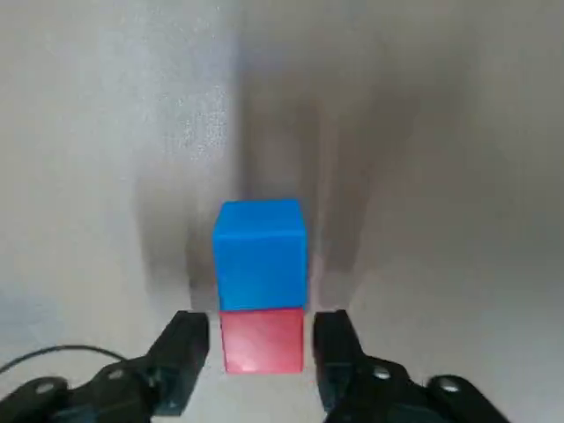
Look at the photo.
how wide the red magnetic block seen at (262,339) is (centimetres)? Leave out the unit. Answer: 3.2
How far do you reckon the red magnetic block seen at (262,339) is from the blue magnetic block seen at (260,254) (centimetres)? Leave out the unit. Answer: 3.8
